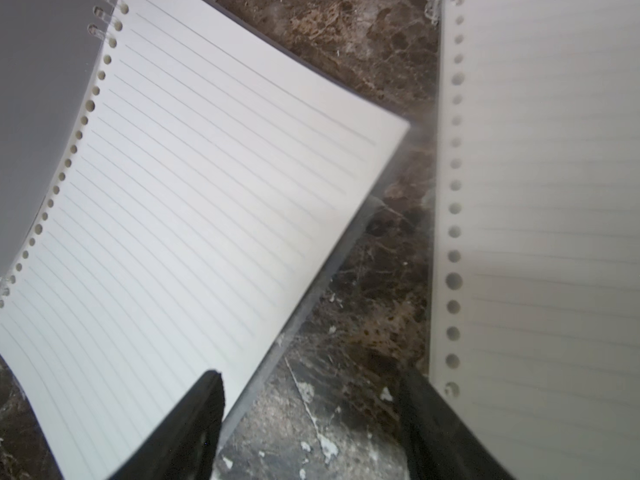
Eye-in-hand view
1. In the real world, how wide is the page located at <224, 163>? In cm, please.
26
